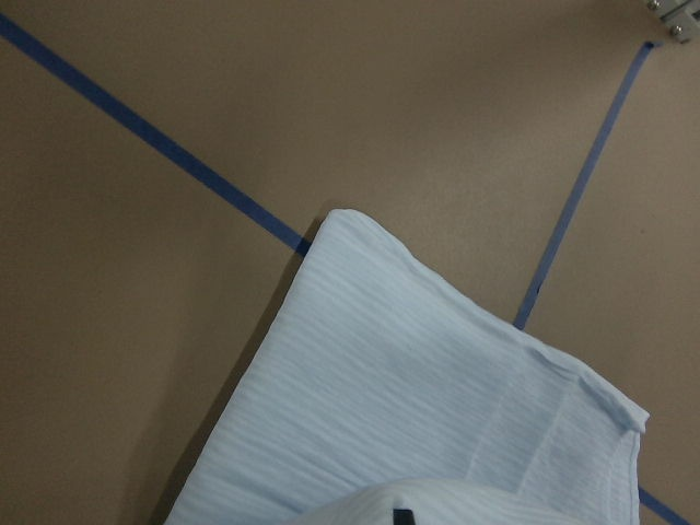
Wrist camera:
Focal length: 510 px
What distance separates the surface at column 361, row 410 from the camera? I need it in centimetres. Its depth is about 30.8 cm.
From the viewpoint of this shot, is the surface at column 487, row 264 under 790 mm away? yes
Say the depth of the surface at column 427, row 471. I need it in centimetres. Around 31.9 cm.
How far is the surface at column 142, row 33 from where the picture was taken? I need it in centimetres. It's roughly 29.3 cm from the lens.
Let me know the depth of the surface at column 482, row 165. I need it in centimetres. Close to 37.1 cm.
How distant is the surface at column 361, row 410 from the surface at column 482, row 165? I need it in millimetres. Straight line: 195 mm.
